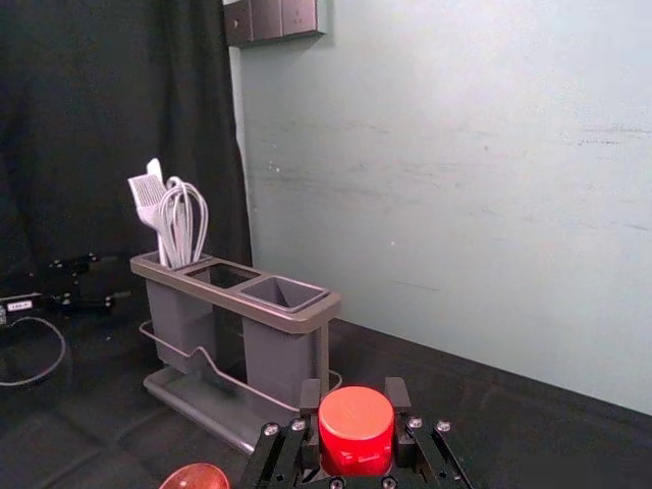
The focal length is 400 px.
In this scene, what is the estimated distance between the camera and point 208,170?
3.304 feet

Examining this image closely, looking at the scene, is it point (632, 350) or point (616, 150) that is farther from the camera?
point (632, 350)

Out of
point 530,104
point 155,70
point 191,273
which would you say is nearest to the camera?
point 191,273

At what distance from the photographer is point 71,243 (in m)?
0.881

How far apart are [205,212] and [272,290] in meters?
0.108

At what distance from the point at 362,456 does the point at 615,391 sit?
30.86 inches

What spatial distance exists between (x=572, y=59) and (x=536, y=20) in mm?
83

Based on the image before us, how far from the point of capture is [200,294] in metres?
0.351

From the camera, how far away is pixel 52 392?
45.9 cm

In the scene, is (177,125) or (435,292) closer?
(435,292)

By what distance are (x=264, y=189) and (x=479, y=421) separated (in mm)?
780

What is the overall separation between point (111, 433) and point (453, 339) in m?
0.662

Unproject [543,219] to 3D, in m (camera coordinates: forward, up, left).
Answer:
(0.695, 0.045, -0.380)

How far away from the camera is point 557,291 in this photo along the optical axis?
711 millimetres

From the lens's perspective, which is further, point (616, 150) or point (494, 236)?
point (494, 236)

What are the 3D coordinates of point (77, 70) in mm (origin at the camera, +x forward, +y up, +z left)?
(804, 354, 501)

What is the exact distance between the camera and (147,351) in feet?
1.768

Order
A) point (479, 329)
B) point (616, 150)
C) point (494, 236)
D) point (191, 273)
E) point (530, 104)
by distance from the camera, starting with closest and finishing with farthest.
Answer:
point (191, 273) < point (616, 150) < point (530, 104) < point (494, 236) < point (479, 329)

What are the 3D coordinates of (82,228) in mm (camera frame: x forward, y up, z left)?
(889, 37, 543)

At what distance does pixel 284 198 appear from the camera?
1.014 m

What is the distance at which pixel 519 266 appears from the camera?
0.738 m

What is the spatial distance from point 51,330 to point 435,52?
77.9 centimetres

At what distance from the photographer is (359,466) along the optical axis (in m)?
0.128
